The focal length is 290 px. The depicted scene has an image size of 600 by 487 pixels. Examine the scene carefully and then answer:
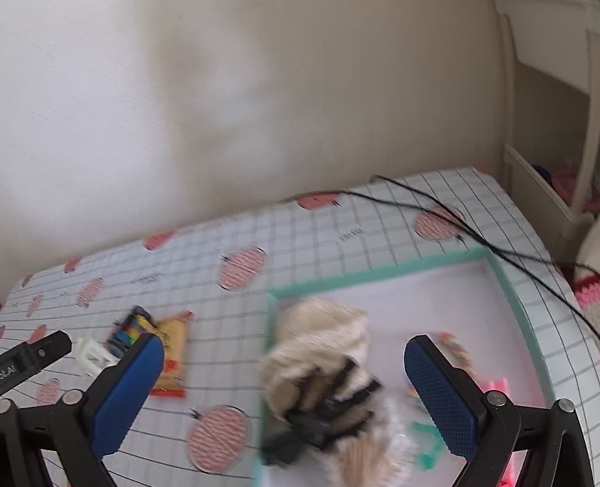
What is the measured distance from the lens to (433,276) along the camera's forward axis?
27.2 cm

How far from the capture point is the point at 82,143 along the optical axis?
43.3 cm

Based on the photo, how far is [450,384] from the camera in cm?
7.1

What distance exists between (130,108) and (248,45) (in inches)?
8.99

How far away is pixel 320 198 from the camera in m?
0.435

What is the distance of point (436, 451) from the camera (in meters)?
0.160

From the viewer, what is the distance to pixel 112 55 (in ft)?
1.078

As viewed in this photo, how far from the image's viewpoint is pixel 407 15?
0.305 metres

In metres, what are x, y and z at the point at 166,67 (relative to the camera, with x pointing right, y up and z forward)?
(-0.203, 0.279, 0.360)

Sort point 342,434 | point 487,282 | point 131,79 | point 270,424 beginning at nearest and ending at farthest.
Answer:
1. point 342,434
2. point 270,424
3. point 487,282
4. point 131,79

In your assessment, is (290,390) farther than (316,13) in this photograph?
No

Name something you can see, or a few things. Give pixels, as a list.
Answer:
- rainbow hair tie [456,350]
- black cable [513,257]

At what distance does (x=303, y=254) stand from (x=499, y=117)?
0.423m

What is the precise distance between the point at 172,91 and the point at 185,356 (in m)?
0.394

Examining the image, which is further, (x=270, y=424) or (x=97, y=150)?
(x=97, y=150)

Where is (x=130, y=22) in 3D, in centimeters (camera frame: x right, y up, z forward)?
(-25.5, 34.8, 29.6)

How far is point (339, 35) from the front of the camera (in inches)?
13.30

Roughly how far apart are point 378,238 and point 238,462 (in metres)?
0.286
